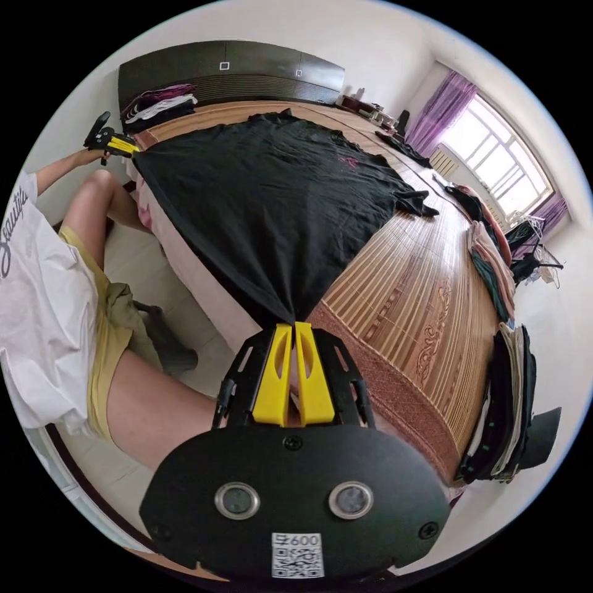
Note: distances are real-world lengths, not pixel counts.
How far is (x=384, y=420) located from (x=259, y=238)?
1.159 ft

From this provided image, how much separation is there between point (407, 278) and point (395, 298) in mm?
77

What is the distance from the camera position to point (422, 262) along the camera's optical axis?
0.378 m

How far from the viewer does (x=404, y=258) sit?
372 mm

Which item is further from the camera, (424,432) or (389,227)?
(389,227)

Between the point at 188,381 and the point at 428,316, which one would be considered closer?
the point at 428,316

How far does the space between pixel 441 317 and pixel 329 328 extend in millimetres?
270

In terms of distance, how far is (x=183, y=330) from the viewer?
0.826 meters

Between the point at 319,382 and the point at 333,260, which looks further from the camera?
the point at 333,260

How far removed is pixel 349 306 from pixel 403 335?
114 millimetres

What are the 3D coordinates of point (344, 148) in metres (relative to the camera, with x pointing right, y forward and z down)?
(0.212, 0.568, -0.676)

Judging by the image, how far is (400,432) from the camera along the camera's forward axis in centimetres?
20.0

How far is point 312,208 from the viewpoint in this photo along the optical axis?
13.62 inches

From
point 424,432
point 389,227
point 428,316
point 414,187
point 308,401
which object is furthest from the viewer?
point 414,187

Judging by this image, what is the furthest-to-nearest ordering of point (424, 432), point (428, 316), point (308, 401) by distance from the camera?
point (428, 316), point (424, 432), point (308, 401)

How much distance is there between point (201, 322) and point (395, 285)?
90.6cm

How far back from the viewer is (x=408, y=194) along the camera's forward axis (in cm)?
51.8

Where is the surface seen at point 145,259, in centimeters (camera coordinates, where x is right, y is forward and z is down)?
(-101.7, 90.0, -30.0)

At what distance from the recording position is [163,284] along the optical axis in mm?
878

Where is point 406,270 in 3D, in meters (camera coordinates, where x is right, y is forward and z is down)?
(0.255, 0.354, -0.077)

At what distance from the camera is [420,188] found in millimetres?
638

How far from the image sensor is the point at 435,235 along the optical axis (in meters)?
0.471

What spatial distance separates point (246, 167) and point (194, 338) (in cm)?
82.0
